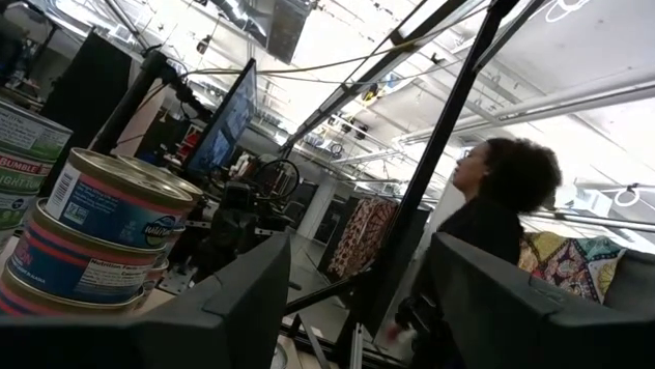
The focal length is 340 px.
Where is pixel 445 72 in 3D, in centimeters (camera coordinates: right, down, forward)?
(126.3, -120.8, 358.7)

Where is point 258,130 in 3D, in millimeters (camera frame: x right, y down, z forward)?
(-1167, -920, 5704)

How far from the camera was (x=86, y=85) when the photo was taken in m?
3.425

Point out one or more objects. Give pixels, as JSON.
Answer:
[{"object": "person", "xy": [494, 226]}]

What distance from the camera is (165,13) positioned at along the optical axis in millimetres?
4867

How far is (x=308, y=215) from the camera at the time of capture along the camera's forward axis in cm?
588.1

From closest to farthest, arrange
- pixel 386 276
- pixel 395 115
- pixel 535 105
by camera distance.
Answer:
pixel 386 276 → pixel 535 105 → pixel 395 115

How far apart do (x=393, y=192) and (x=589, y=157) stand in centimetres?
281.2

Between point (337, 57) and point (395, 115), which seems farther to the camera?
point (395, 115)

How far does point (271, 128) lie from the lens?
575.0 cm

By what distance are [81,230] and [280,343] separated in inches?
22.85

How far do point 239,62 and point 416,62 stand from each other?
8.623ft

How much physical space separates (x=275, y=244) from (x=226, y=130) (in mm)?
1268

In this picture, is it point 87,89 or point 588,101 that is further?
point 87,89

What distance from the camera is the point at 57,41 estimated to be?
443.7 centimetres

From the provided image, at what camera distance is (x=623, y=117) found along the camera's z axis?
2953 millimetres

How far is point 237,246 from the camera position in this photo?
72.0 cm

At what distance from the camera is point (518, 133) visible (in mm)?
3847
